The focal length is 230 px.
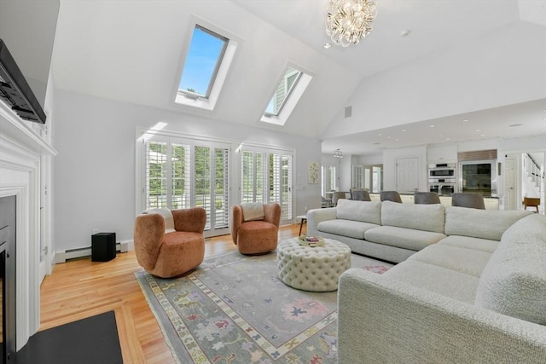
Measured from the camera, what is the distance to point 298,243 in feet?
9.51

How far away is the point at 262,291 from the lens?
2406mm

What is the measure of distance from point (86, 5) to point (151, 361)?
3.90 meters

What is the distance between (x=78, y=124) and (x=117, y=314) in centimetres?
306

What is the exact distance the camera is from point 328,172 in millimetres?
10953

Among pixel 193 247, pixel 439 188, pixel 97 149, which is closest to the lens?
pixel 193 247

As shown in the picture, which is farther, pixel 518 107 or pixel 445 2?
pixel 518 107

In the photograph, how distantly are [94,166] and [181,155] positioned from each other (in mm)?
1363

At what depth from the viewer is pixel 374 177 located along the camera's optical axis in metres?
11.5

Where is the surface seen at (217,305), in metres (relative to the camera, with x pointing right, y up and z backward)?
(-0.51, -1.15, -2.15)

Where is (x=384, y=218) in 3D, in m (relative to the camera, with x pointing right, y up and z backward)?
(1.79, -0.59, -3.72)

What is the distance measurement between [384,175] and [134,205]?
8485mm

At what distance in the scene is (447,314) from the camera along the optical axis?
2.79ft

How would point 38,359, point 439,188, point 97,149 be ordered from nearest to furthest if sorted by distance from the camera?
1. point 38,359
2. point 97,149
3. point 439,188

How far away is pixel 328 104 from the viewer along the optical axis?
6.12 meters

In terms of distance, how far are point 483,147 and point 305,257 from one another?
315 inches

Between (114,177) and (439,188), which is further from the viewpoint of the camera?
(439,188)

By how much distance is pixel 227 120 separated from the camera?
5.18 meters

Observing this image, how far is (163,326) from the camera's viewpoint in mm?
1849

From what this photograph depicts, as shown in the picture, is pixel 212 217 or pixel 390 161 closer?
pixel 212 217

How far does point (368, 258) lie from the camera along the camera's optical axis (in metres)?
3.45

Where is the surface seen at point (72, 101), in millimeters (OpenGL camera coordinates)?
(-3074, 1240, -3545)

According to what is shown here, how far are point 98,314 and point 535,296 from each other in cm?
283
